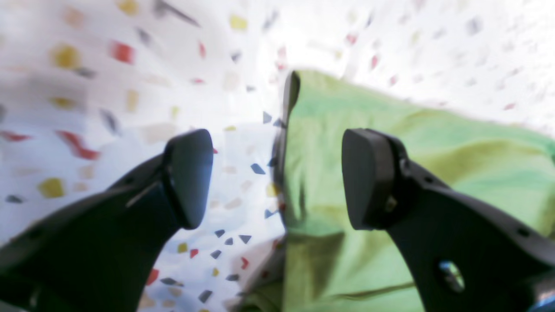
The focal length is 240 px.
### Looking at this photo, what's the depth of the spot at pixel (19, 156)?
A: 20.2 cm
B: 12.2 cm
B: 12.2 cm

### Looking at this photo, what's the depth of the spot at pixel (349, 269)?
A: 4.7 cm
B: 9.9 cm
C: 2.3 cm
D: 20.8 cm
D: 20.8 cm

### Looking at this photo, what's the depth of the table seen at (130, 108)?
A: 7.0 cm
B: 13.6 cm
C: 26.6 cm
B: 13.6 cm

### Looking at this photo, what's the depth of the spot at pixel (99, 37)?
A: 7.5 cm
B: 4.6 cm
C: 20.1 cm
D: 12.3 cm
D: 12.3 cm

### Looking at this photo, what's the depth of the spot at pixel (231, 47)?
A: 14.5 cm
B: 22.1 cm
A: 14.5 cm

